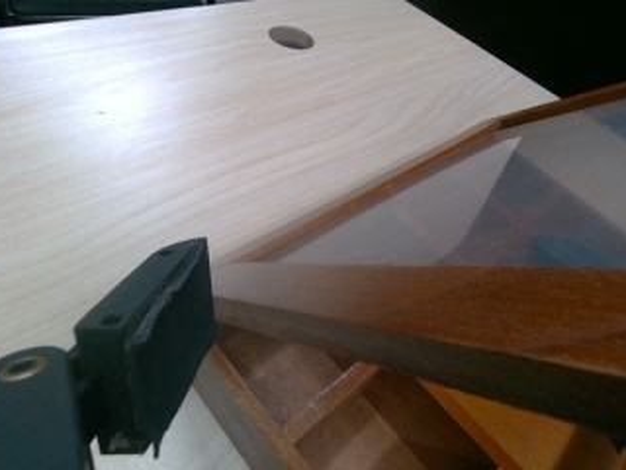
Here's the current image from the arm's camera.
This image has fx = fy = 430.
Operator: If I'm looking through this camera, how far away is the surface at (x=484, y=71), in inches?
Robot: 20.1 in
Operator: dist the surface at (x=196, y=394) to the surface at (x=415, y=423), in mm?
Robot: 106 mm
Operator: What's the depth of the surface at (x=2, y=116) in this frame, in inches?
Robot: 11.5 in
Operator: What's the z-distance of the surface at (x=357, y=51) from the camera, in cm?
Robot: 46.6 cm
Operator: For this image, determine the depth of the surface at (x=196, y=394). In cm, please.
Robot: 20.2 cm
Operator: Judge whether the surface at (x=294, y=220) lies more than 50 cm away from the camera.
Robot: no
